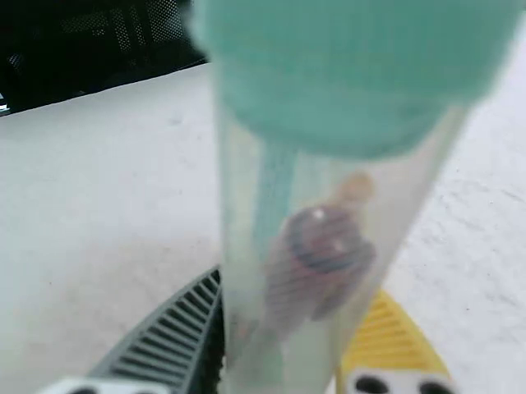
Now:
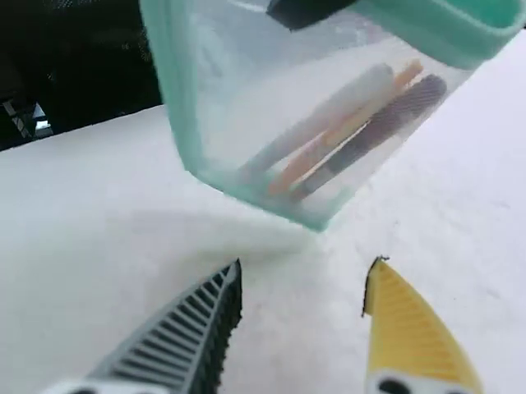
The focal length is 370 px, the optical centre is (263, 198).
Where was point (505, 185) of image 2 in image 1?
[512, 179]
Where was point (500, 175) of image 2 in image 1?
[505, 168]
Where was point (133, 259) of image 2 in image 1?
[81, 260]
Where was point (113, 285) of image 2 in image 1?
[54, 291]
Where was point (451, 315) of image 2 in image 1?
[460, 330]
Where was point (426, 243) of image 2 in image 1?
[428, 244]
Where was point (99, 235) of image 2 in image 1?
[42, 229]
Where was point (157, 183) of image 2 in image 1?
[116, 170]
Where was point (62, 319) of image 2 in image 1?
out of view
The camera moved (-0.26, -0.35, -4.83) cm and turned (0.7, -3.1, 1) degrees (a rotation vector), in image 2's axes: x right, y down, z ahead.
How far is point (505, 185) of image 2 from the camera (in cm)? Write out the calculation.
Match in image 1: (512, 179)
Lens distortion: small
With the camera's turn undone = (512, 179) rotated by (-0.7, 3.1, -1) degrees = (542, 178)
Disparity in x = 542 - 505 = 37 px
Pixels from centre = 542 - 263 = 279 px
Depth = (focal length * move right - pixels from centre * move ahead) / disparity = (370 * (-0.26) - 279 * (-4.83)) / 37 = (-96.2 - (-1347.57)) / 37 = 1251.37 / 37 = 33.8 cm
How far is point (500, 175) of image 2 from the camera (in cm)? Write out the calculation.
Match in image 1: (505, 168)
Lens distortion: small
With the camera's turn undone = (505, 168) rotated by (-0.7, 3.1, -1) degrees = (534, 167)
Disparity in x = 534 - 500 = 34 px
Pixels from centre = 534 - 263 = 271 px
Depth = (focal length * move right - pixels from centre * move ahead) / disparity = (370 * (-0.26) - 271 * (-4.83)) / 34 = (-96.2 - (-1308.93)) / 34 = 1212.73 / 34 = 35.7 cm
